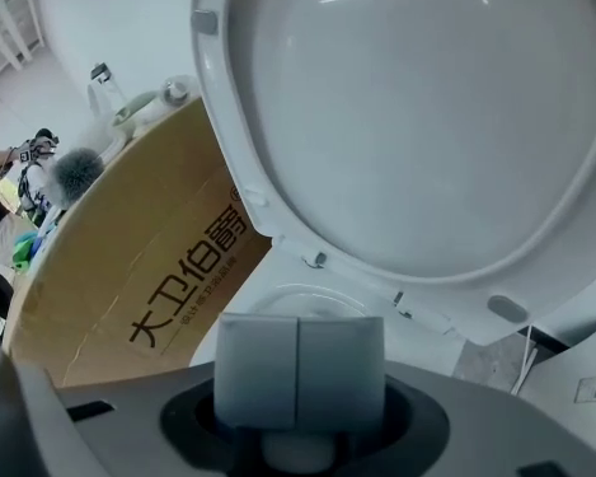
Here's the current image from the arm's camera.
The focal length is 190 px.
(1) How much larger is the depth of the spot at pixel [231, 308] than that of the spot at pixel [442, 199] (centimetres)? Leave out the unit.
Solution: 20.6
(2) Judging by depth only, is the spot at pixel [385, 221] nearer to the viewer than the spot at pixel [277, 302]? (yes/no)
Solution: yes
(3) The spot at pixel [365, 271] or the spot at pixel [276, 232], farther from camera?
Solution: spot at pixel [276, 232]
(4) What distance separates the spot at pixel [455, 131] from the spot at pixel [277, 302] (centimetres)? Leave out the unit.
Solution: 35.1
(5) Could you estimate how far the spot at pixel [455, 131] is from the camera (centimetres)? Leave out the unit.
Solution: 8.3
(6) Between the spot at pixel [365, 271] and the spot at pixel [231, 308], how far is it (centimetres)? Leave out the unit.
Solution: 23.4
